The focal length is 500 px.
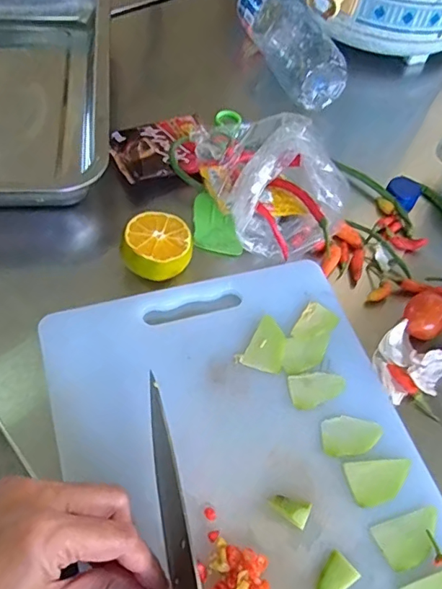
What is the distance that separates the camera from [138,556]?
245 millimetres

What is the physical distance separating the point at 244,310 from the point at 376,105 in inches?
17.18

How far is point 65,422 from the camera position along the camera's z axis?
0.329 metres

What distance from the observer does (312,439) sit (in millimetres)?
334

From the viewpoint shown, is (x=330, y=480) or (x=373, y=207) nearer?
(x=330, y=480)

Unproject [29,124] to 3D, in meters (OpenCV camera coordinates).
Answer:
(-0.190, -0.168, 0.510)

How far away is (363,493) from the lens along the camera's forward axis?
1.032ft

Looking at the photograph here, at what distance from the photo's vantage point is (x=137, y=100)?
0.902 metres

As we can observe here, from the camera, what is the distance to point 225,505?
30.5 cm

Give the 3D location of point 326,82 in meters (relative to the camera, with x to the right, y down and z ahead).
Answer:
(0.112, -0.225, 0.544)

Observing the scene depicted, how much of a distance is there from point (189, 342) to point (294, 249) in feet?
0.447

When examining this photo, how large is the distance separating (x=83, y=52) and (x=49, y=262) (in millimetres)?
254

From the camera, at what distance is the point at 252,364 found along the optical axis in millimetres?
361

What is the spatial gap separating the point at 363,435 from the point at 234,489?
0.097 meters

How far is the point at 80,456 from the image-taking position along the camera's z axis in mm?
320

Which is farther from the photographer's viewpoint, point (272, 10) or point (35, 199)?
point (272, 10)

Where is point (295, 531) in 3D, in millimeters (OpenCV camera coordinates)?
(46, 147, 300)

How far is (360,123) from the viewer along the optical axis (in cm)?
69.3

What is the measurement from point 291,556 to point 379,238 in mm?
284

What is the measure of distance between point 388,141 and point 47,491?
26.20 inches

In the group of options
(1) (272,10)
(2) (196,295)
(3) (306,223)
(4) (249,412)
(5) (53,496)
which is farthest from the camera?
(1) (272,10)

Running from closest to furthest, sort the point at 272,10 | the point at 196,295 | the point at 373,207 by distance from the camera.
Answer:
the point at 196,295 < the point at 373,207 < the point at 272,10

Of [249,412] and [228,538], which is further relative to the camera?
[249,412]
